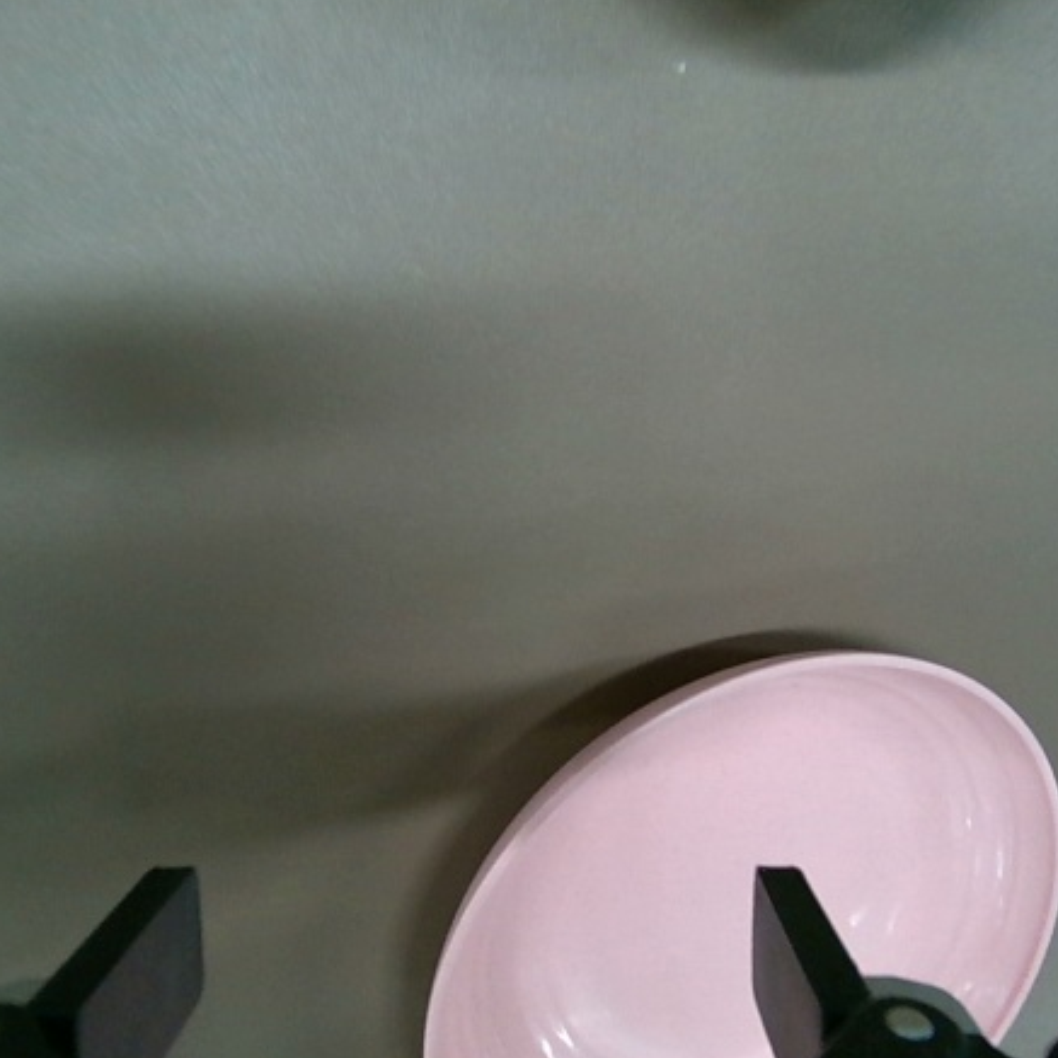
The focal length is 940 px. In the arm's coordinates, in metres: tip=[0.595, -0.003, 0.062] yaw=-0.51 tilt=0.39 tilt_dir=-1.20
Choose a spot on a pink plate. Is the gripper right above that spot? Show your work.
Pink plate: pixel (591, 984)
Going straight down, the gripper lands at: (406, 704)
Gap right in the picture ≈ 0.046 m
Gap up in the picture ≈ -0.096 m
Picture right, in the arm's axes = (cos(yaw), sin(yaw)) = (cos(-0.51), sin(-0.51)) = (0.873, -0.488)
Picture up, in the arm's axes = (-sin(yaw), cos(yaw)) = (0.488, 0.873)
Move = gap right · picture right + gap up · picture up = 0.046 · (0.873, -0.488) + (-0.096) · (0.488, 0.873) = (-0.007, -0.106) m
Target = tip + move = (0.595, -0.003) + (-0.007, -0.106) = (0.588, -0.109) m
Distance to move = √((-0.007)² + (-0.106)²) = 0.106 m
Lined up (within 0.02 m)? 0.106 ≥ 0.02, so no
